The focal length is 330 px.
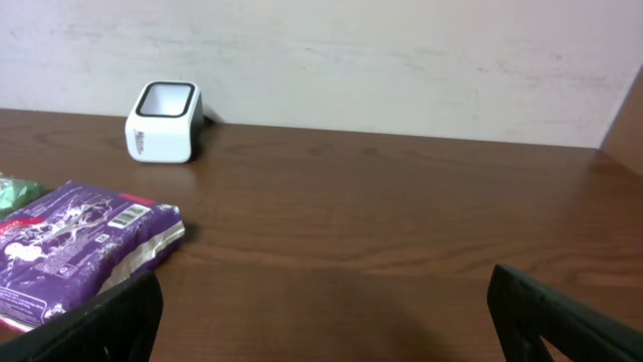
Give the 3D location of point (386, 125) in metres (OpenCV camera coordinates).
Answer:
(0.124, -0.100, 0.599)

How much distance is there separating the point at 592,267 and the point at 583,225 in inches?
3.31

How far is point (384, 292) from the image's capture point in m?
0.297

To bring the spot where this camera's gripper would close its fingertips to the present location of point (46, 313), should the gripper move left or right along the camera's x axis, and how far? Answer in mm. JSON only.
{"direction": "left", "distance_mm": 175}

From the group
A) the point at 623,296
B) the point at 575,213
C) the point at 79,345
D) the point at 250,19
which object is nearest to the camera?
the point at 79,345

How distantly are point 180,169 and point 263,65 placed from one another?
8.86 inches

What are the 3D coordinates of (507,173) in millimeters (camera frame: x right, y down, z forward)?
(296, -10, 506)

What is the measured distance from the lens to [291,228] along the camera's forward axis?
36.5 cm

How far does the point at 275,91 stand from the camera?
570 millimetres

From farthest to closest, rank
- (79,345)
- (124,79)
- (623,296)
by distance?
(124,79)
(623,296)
(79,345)

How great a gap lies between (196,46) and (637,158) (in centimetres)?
76.0

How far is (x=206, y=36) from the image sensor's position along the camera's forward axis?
0.529 metres

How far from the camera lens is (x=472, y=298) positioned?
0.971 ft

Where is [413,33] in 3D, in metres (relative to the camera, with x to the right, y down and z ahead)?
(0.152, -0.234, 0.520)

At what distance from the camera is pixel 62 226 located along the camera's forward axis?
0.259 meters

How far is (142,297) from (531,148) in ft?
2.233

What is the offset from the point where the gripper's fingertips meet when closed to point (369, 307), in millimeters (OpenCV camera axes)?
(44, 76, 187)

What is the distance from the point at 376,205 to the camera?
411mm

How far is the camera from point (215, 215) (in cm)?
37.7

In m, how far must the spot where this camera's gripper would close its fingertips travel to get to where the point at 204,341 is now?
0.197

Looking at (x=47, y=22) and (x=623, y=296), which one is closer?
(x=623, y=296)

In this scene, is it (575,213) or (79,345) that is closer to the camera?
(79,345)

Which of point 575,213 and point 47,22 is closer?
point 575,213

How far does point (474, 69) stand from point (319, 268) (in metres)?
0.441

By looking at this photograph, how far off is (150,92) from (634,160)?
0.793 meters

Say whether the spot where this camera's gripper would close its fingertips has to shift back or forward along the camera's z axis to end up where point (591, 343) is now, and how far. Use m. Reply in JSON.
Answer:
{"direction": "back", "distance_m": 0.035}

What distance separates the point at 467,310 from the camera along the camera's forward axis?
285mm
